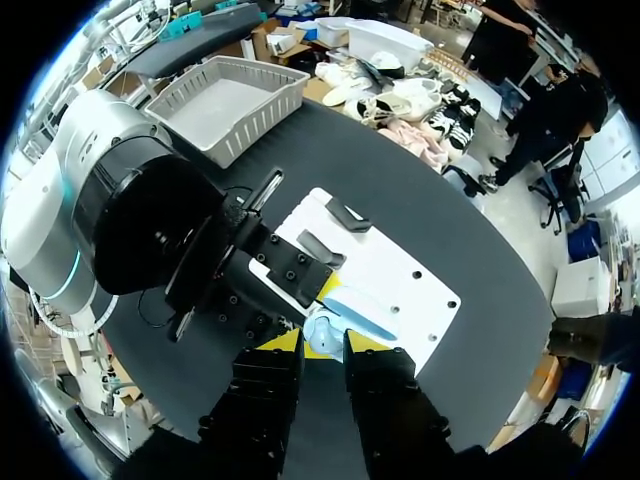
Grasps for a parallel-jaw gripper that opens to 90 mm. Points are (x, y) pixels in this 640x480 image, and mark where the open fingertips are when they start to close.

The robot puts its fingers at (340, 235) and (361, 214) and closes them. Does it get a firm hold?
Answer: Yes

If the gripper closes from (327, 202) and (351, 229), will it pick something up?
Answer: No

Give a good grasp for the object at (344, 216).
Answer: [[336, 231], [354, 210]]

